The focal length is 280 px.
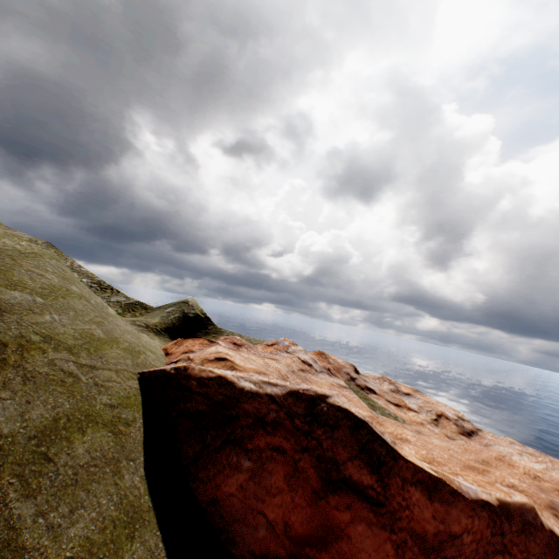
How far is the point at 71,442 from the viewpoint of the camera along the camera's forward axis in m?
9.46

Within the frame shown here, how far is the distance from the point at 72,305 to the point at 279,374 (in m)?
13.0

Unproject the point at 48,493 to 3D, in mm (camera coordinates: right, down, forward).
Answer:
(-6742, 6257, 8156)

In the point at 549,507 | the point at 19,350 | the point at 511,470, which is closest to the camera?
the point at 19,350

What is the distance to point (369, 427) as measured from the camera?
42.2 feet

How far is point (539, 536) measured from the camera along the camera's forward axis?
13547mm

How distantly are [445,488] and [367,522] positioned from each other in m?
3.53

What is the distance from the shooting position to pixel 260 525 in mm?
11008

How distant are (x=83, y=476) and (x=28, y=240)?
163ft

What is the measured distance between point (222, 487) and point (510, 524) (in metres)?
13.2

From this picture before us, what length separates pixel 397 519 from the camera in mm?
11203

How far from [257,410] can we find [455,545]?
31.0 feet

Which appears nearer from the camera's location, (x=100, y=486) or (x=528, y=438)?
(x=100, y=486)

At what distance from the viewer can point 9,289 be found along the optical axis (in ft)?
40.0

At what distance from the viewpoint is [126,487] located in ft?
32.0

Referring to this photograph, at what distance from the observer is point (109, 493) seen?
9.27 metres

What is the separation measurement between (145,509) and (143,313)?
99.9 feet

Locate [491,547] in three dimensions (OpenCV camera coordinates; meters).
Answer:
(9.24, 11.67, 12.19)

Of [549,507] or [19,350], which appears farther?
[549,507]

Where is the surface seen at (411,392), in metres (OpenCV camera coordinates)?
(16.78, 14.34, 35.44)

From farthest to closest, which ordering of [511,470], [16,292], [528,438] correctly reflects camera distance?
[528,438] → [511,470] → [16,292]

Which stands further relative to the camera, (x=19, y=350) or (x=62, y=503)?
(x=19, y=350)

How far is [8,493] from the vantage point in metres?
7.59
